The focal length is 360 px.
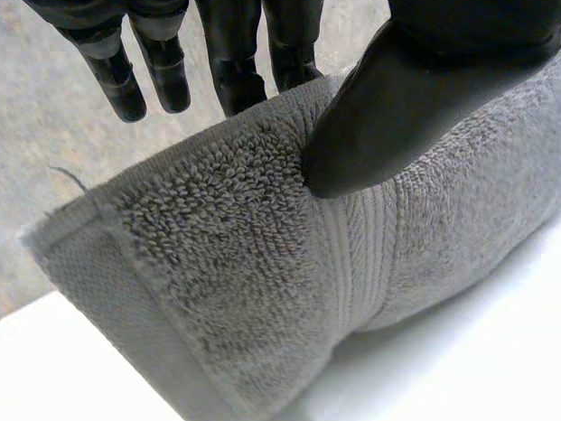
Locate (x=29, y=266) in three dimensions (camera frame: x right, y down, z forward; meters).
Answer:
(-0.429, 0.095, 0.601)

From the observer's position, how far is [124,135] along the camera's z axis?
63.6 centimetres

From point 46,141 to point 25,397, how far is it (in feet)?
1.296

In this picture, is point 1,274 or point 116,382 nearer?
point 116,382

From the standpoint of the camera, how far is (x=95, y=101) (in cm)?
60.5

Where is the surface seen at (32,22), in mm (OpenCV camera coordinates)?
(-383, -291, 546)

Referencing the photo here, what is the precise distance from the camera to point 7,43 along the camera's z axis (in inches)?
21.16

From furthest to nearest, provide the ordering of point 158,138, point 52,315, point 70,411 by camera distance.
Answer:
point 158,138
point 52,315
point 70,411

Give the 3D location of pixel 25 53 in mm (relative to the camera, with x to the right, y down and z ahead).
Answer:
(-396, -244, 550)

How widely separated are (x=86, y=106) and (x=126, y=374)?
46.0cm

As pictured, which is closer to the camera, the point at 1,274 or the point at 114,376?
the point at 114,376

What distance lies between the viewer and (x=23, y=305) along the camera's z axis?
1.978ft

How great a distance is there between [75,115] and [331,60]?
0.543 meters

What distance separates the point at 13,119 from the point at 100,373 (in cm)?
43.7

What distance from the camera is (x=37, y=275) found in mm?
610

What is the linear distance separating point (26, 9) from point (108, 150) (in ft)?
0.766

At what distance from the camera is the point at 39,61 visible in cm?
55.9

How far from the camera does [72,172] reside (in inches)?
23.92

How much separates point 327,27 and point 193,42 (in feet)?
1.019

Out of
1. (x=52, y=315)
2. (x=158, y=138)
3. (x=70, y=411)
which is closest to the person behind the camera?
(x=70, y=411)

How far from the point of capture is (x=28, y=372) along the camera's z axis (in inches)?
16.00

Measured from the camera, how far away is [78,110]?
596mm
